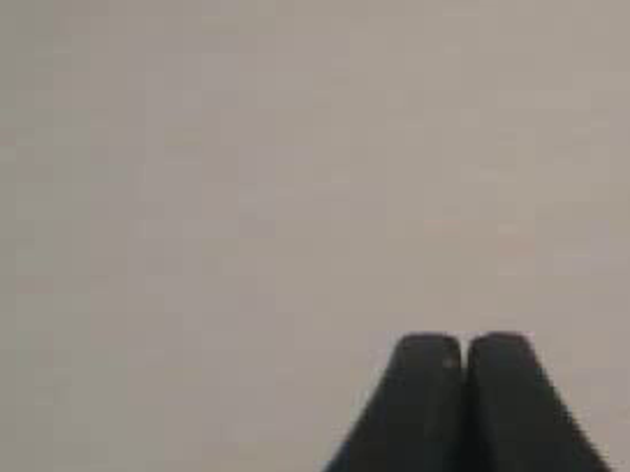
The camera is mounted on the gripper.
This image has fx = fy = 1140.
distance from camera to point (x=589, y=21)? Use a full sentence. Point (x=589, y=21) is at a depth of 19 in.
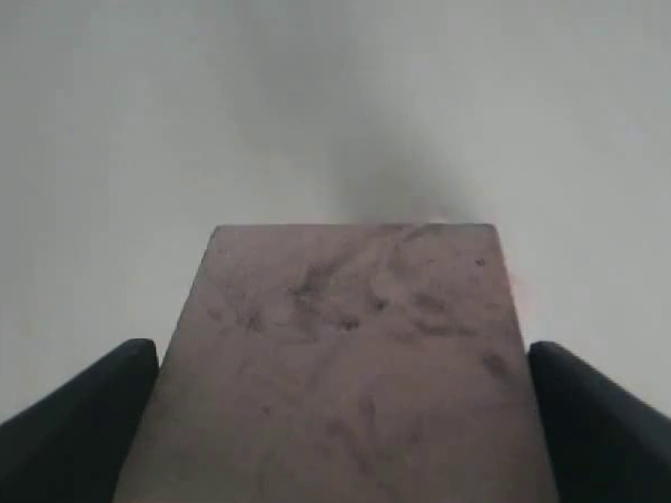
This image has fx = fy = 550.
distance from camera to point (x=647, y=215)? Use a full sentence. Point (x=647, y=215) is at a depth of 13 in.
